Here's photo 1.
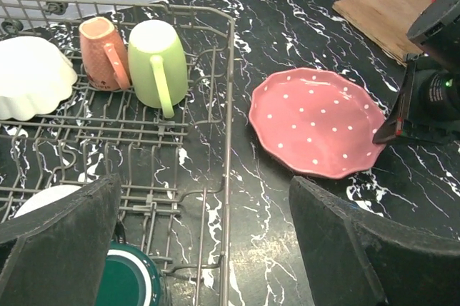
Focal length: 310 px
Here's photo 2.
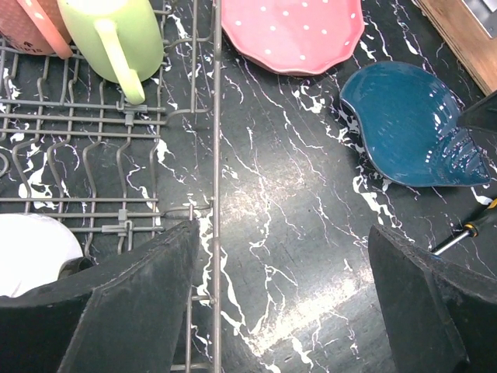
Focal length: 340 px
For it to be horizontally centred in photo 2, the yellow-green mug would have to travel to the right.
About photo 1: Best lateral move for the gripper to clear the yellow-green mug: right.
